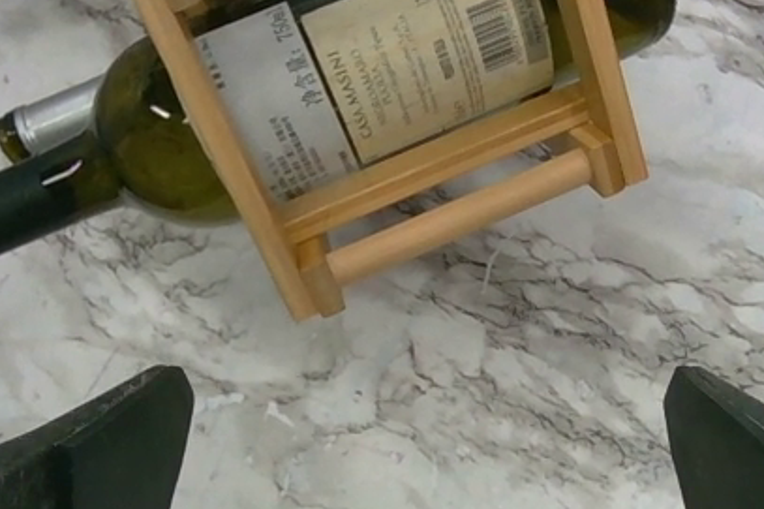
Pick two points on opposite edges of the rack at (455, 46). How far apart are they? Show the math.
Real span ≈ 12.9 cm
Endpoints: (191, 118), (604, 7)
Span in pixels = √((604 − 191)² + (118 − 7)²) = 428 px
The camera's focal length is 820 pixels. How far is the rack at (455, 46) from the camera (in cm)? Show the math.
Depth = focal length × real span / span in pixels = 820 × 12.9 / 428 = 24.7 cm
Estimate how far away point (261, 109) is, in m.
0.270
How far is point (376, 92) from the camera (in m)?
0.277
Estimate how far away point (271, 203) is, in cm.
26.2
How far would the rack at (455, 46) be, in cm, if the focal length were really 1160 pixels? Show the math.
Depth = focal length × real span / span in pixels = 1160 × 12.9 / 428 = 35.0 cm
